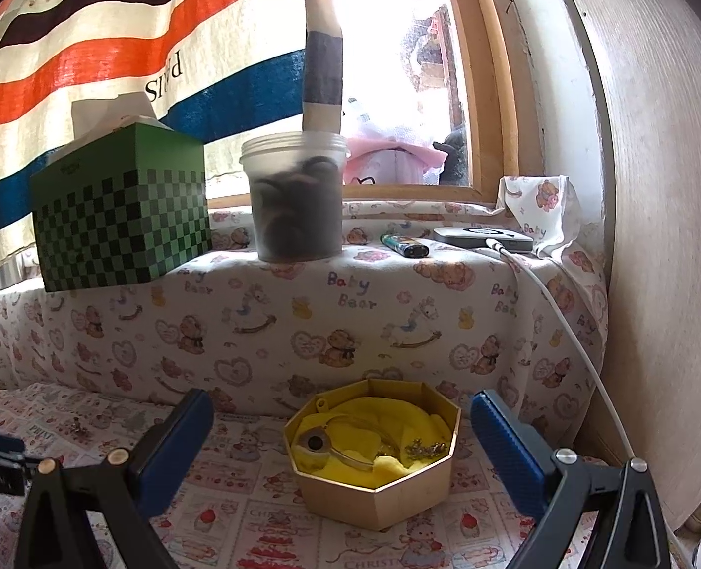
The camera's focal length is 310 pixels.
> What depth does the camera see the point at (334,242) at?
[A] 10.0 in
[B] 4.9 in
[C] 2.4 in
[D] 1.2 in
[A] 10.0 in
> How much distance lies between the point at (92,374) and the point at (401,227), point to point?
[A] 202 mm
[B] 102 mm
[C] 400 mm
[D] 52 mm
[C] 400 mm
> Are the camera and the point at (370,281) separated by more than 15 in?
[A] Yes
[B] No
[B] No
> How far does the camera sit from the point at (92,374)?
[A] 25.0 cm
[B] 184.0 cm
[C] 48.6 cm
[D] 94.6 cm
[A] 25.0 cm
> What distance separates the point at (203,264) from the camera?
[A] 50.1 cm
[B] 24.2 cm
[B] 24.2 cm
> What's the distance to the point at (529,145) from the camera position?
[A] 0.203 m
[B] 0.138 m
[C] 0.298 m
[C] 0.298 m
